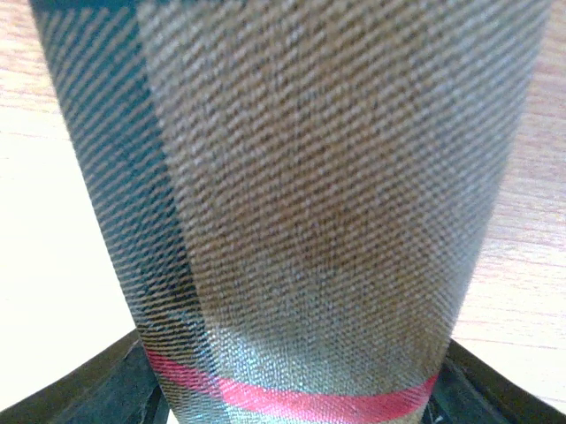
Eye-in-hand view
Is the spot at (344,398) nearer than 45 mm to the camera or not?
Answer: No.
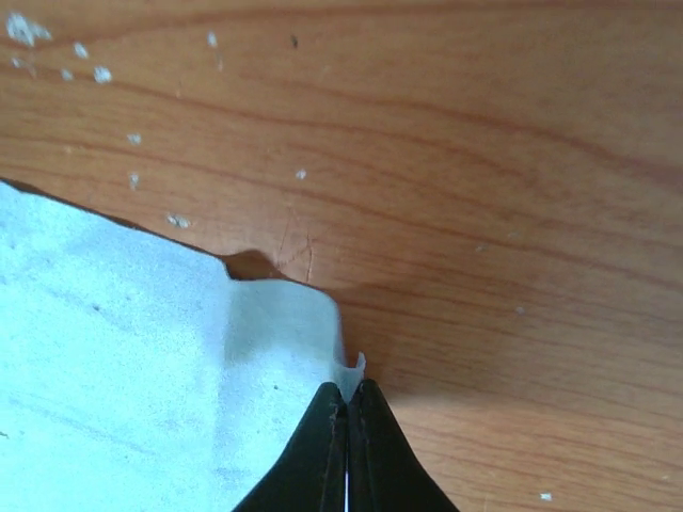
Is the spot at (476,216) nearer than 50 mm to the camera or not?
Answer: No.
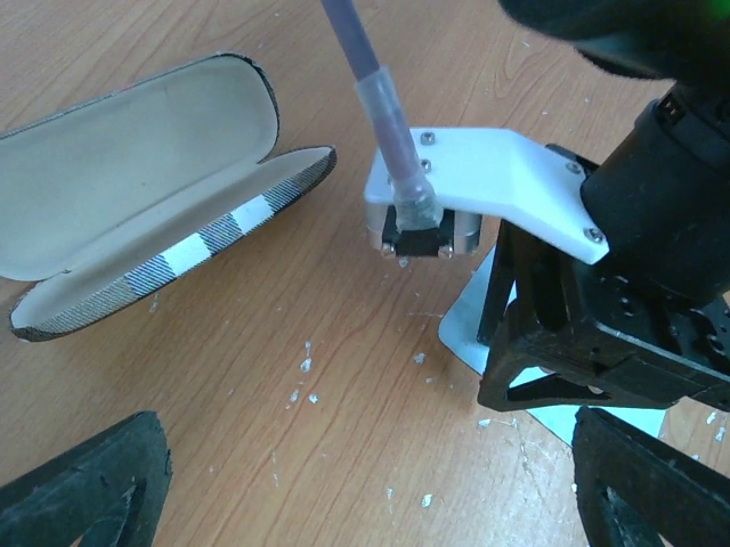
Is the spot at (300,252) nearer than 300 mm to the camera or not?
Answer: Yes.
